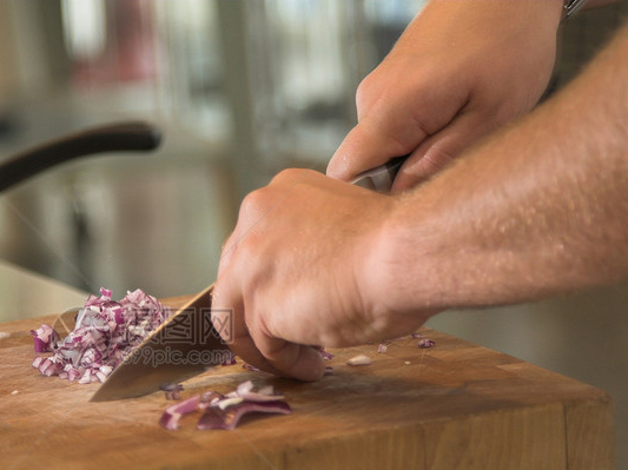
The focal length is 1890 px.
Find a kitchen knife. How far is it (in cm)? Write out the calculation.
Location: (193, 331)
Edge pixels: (90, 399), (403, 159)
Span in the image = √((403 - 90)² + (399 - 159)²) = 394 px
Real span ≈ 20.8 cm
Depth = focal length · real span / span in the image = 1890 · 20.8 / 394 = 99.8 cm
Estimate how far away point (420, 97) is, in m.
1.02
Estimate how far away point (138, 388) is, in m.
0.98
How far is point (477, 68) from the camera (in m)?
1.02
